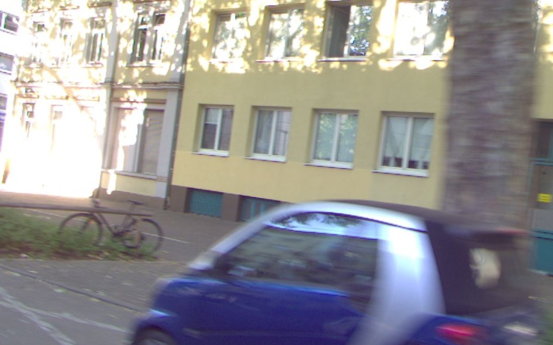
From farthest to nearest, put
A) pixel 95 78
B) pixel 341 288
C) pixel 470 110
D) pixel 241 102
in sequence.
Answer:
pixel 95 78, pixel 241 102, pixel 470 110, pixel 341 288

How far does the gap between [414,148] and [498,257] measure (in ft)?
48.4

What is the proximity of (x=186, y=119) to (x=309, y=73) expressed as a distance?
574cm

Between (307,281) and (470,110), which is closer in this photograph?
(307,281)

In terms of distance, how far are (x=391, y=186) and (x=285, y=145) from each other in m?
4.48

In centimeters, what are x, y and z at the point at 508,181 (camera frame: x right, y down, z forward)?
(200, 8, 495)

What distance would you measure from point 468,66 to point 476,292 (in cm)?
285

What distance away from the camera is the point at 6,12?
149 ft

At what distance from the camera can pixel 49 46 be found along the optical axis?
29.5m

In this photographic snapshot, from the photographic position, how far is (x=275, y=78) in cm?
2065

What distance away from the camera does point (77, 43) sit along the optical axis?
2818cm

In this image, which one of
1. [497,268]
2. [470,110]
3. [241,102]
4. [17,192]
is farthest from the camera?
[17,192]

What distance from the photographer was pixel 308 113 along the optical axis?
19.7 metres

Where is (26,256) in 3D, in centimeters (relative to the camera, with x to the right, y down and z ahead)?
(-374, 124, 948)

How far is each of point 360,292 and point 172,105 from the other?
20.0 meters

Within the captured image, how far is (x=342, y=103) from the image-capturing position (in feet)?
61.8

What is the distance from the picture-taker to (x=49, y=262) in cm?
936

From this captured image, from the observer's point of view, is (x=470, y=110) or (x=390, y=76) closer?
(x=470, y=110)

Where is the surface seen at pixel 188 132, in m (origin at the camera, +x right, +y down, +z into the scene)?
(-3.23, -1.44, 23.00)

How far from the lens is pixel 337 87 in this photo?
62.4 feet

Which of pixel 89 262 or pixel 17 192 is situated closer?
pixel 89 262

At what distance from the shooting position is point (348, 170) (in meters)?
18.4

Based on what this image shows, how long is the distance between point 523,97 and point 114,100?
74.7 feet
